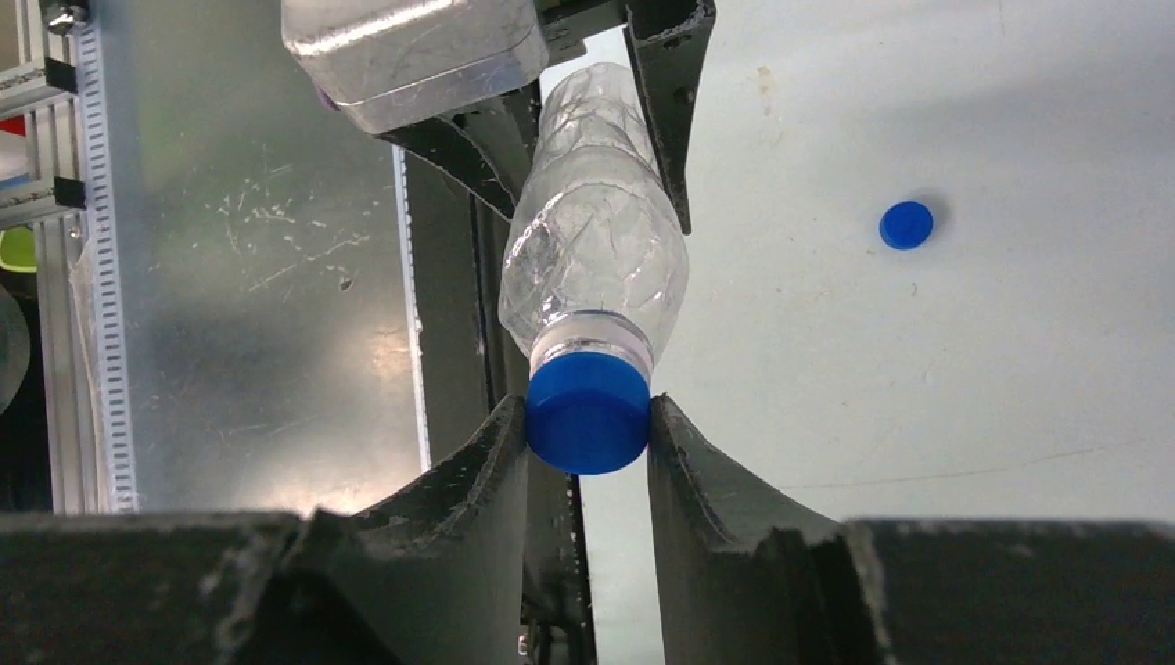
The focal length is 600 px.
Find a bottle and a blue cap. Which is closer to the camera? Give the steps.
Bottle: pixel (597, 262), depth ≈ 16.8 cm
Blue cap: pixel (589, 416), depth ≈ 13.1 cm
Compare the depths: 13.1 < 16.8
Closer: blue cap
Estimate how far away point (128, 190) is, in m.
0.596
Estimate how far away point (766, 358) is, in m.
0.413
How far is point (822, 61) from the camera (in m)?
0.400
